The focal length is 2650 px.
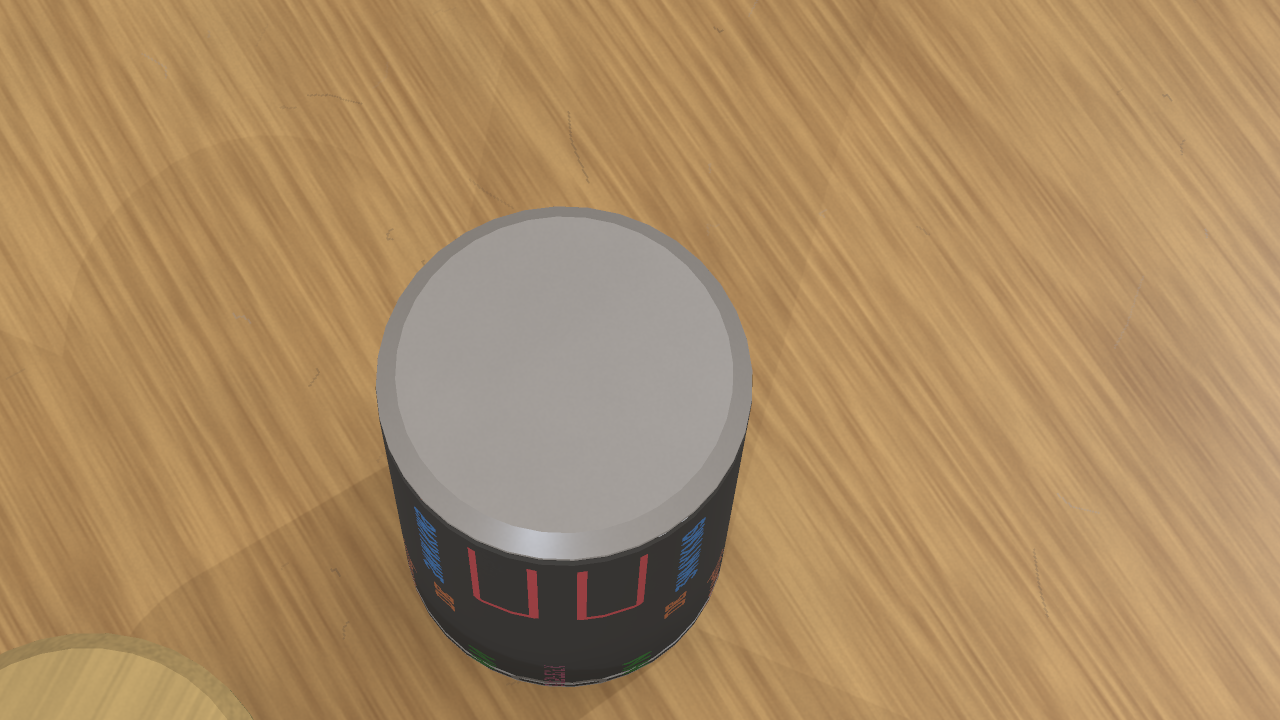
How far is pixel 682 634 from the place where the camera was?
603 millimetres

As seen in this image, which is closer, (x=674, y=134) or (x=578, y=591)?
(x=578, y=591)

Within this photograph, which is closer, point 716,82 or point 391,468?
point 391,468

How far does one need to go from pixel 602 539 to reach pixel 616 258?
5.8 cm

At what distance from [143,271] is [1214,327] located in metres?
0.260

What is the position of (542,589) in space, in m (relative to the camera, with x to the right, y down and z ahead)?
(-0.019, 0.046, 0.526)

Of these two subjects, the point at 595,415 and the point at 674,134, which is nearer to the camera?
the point at 595,415

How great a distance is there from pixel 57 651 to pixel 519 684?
140mm

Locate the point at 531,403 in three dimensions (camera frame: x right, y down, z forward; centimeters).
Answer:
(-2.1, 0.8, 51.3)

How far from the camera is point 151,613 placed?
0.610 metres

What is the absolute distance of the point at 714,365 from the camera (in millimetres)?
517

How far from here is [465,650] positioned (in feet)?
1.969

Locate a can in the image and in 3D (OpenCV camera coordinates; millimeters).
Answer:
[564, 440], at (-15, 16, 511)

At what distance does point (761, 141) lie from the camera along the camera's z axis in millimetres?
656

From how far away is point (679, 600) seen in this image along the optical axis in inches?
22.39

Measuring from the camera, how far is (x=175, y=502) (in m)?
0.619

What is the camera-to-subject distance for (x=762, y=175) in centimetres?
65.3

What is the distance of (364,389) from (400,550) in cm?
4.1
